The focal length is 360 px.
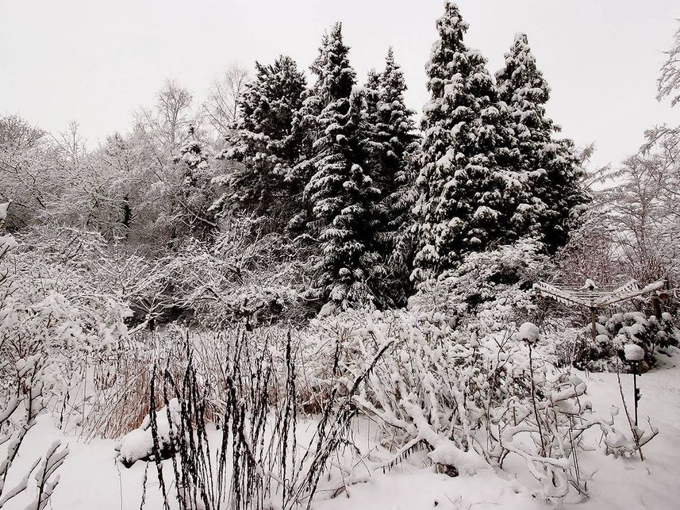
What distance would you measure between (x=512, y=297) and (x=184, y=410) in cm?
861

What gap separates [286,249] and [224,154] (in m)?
5.03

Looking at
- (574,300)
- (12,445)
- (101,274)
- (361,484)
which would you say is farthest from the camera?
(101,274)

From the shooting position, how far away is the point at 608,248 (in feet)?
33.7

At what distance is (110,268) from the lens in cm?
1040

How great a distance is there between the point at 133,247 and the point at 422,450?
50.5 ft

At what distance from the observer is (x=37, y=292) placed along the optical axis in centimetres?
536

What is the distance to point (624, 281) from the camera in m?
7.82

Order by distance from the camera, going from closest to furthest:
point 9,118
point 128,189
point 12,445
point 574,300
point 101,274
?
point 12,445
point 574,300
point 101,274
point 128,189
point 9,118

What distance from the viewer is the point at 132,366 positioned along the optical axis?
3.94 metres

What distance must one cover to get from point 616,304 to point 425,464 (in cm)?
529

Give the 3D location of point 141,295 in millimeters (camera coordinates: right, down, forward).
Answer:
(-5991, 1218, 10619)

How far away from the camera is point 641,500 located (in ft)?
6.78

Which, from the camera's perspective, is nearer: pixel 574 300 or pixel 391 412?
pixel 391 412

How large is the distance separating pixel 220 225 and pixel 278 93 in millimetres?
6112

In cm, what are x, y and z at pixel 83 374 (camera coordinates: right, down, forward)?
(-289, 135, 395)

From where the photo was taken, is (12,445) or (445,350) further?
(445,350)

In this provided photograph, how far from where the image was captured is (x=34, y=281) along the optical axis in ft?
18.2

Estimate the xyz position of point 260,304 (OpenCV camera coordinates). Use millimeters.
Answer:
(-2516, 1574, 11235)

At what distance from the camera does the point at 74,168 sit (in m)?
15.3

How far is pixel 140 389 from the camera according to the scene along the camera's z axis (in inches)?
136

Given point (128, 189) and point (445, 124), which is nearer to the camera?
point (445, 124)

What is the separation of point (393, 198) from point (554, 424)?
36.2ft
